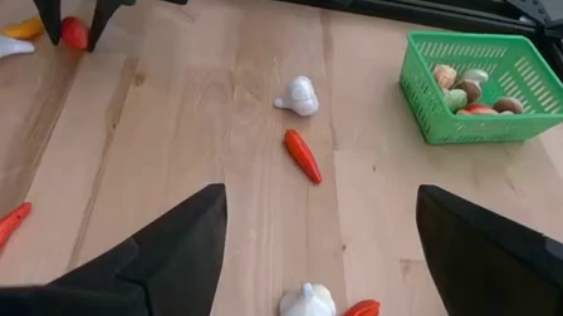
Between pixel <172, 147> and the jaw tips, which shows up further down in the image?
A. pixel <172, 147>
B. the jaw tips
B
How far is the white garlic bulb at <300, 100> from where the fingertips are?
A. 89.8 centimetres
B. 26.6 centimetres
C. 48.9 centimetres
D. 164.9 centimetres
B
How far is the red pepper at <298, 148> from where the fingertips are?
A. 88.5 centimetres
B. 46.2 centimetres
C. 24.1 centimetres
C
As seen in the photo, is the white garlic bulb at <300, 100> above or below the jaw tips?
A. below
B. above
B
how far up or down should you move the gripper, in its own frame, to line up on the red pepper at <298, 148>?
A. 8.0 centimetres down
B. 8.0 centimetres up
A
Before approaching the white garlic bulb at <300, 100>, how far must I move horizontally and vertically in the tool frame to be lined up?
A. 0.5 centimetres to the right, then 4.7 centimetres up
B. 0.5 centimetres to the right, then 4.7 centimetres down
B
